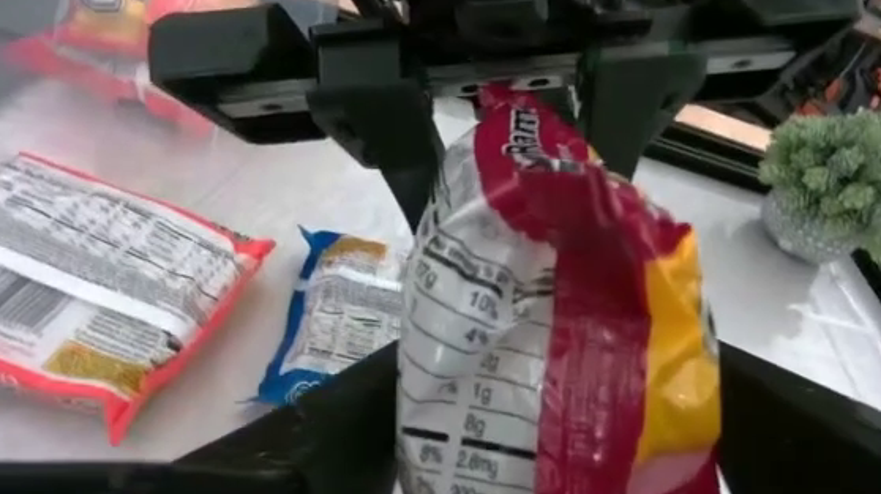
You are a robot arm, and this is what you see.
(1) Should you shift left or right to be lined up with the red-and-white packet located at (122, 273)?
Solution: It's left for the red-and-white packet located at (122, 273).
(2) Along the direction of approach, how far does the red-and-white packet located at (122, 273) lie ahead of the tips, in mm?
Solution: 117 millimeters.
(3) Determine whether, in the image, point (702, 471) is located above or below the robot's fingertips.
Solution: In the image, point (702, 471) is below the robot's fingertips.
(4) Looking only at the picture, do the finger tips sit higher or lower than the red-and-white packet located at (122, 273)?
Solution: In the picture, the finger tips appear lower than the red-and-white packet located at (122, 273).
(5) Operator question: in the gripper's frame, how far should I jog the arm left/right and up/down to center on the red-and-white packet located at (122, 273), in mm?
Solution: Go 182 millimeters to the left and 26 millimeters down.
